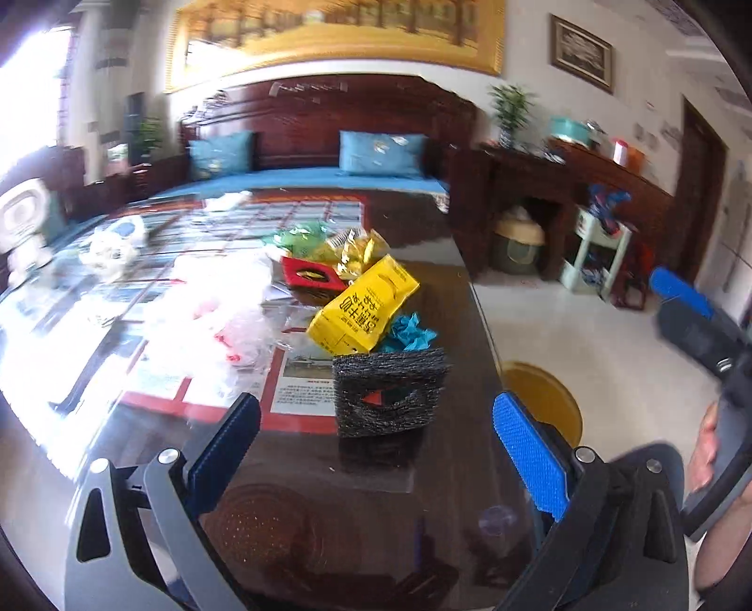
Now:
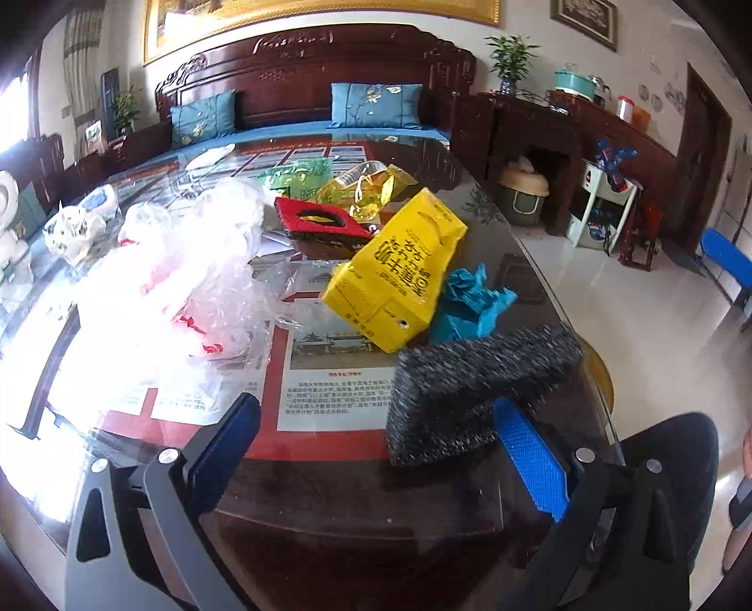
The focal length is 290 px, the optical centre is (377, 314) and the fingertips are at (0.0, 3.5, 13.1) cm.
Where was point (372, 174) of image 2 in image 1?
[356, 239]
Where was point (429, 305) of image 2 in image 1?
[373, 339]
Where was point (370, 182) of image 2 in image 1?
[354, 245]
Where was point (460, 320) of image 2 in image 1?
[393, 349]
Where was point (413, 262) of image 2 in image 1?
[368, 311]
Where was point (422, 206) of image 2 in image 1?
[383, 269]
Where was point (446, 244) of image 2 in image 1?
[398, 298]
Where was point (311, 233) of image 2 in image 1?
[304, 287]
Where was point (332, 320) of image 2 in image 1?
[313, 346]
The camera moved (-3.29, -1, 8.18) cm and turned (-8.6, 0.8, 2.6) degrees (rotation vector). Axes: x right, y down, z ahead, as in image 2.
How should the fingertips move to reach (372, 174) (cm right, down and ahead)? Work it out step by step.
Match in image 1: (356, 239)
Lens distortion: small
With the camera's turn undone = (356, 239) rotated by (8.6, -0.8, -2.6) degrees = (346, 191)
Disparity in x = 346 - 372 = -26 px
Pixels from centre = 346 - 377 = -31 px
Depth = (focal length * move right - pixels from centre * move ahead) / disparity = (290 * (-3.29) - (-31) * 8.18) / (-26) = (-954.1 - (-253.58)) / (-26) = -700.52 / (-26) = 26.9 cm
Right of the camera ≈ -0.5 cm
Down from the camera ≈ -14.1 cm
Offset = (right, down, depth) - fingertips = (-0.5, -14.1, 26.9) - (0.0, 3.5, 13.1) = (-0.5, -17.6, 13.8) cm
Would the fingertips close on that exact spot? no
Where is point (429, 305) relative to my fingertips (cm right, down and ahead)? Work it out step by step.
Match in image 1: (373, 339)
Lens distortion: small
With the camera's turn undone = (373, 339) rotated by (8.6, -0.8, -2.6) degrees = (369, 296)
Disparity in x = 369 - 429 = -60 px
Pixels from centre = 369 - 377 = -8 px
Depth = (focal length * move right - pixels from centre * move ahead) / disparity = (290 * (-3.29) - (-8) * 8.18) / (-60) = (-954.1 - (-65.44)) / (-60) = -888.66 / (-60) = 14.8 cm
Right of the camera = (x - centre x) * depth / focal length = (429 - 377) * 14.8 / 290 = 2.7 cm
Down from the camera = (y - centre y) * depth / focal length = (305 - 314) * 14.8 / 290 = -0.5 cm
Offset = (right, down, depth) - fingertips = (2.7, -0.5, 14.8) - (0.0, 3.5, 13.1) = (2.7, -4.0, 1.7) cm
Would the fingertips close on that exact spot? no
